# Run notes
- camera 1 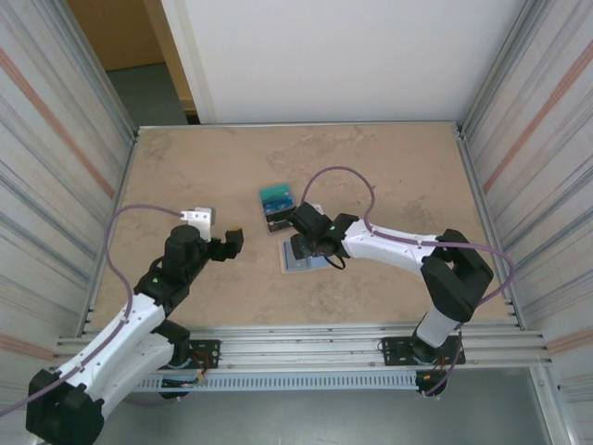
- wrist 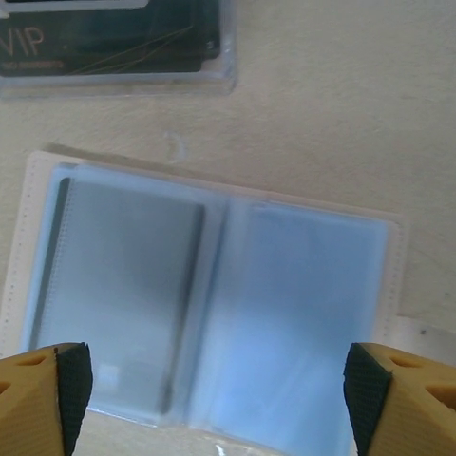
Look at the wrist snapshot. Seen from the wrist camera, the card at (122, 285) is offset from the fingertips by 3.8 cm left.
